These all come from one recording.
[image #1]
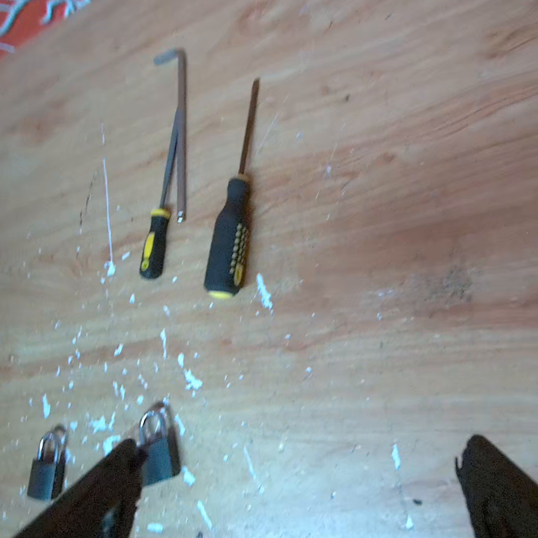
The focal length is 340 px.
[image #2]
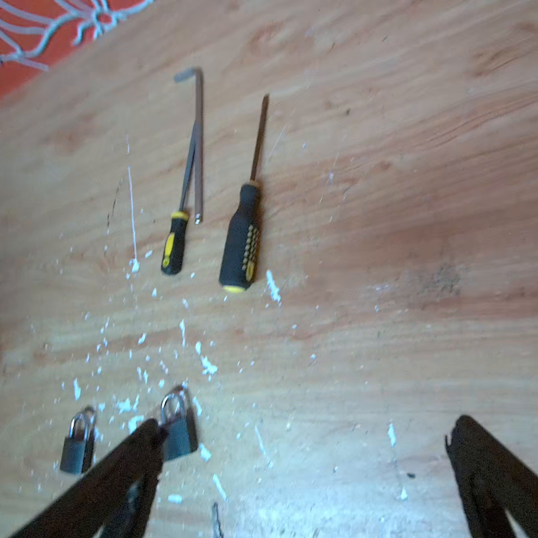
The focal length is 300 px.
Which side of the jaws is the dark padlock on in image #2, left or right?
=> Left
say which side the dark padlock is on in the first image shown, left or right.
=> Left
